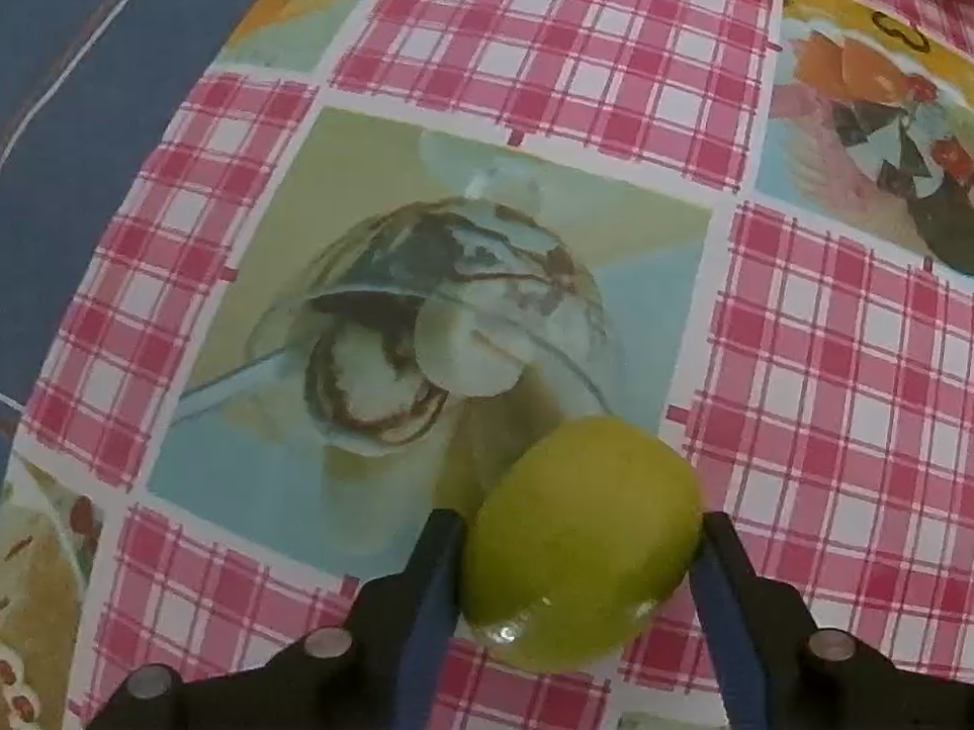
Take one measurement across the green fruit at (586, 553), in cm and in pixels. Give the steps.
Actual size ≈ 3.5 cm
Opposite edges: (499, 480), (654, 611)
Size in pixels = √((654 − 499)² + (611 − 480)²) = 203 px
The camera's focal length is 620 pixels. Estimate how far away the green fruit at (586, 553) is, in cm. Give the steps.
Depth = focal length × actual size / size in pixels = 620 × 3.5 / 203 = 10.7 cm
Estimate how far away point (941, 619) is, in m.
0.13
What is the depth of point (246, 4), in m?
0.16
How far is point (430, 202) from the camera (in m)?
0.14
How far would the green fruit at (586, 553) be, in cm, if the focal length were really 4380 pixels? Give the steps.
Depth = focal length × actual size / size in pixels = 4380 × 3.5 / 203 = 75.5 cm
